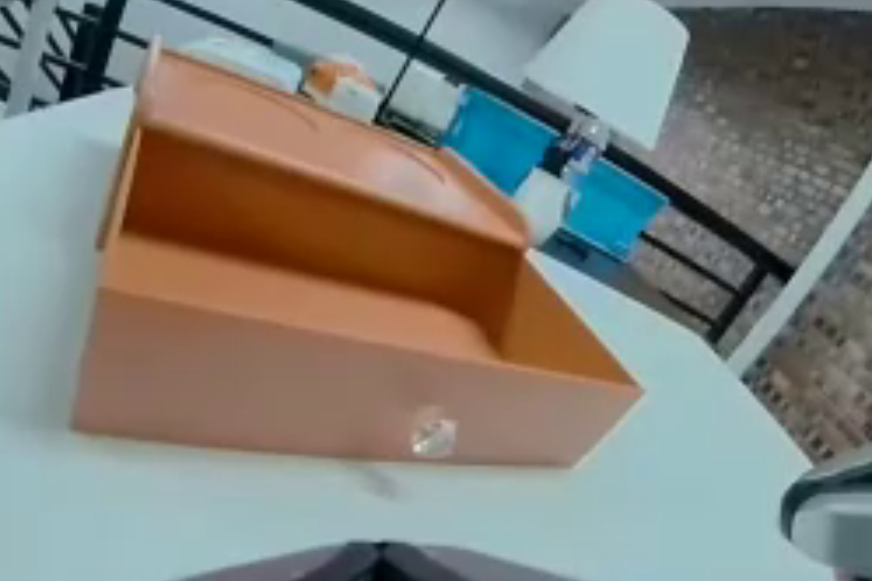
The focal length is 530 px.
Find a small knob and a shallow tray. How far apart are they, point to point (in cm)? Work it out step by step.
Small knob: pixel (432, 432), depth ≈ 18.7 cm
Shallow tray: pixel (411, 309), depth ≈ 31.4 cm
Difference in the image plane ≈ 3.9 cm
Depth difference = 31.4 - 18.7 = 12.7 cm
Total distance = sqrt(difference in the image plane^2 + depth difference^2) = sqrt(3.9^2 + 12.7^2) = 13.3 cm
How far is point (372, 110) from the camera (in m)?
0.895
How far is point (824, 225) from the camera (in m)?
2.154
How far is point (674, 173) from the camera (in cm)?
344.8
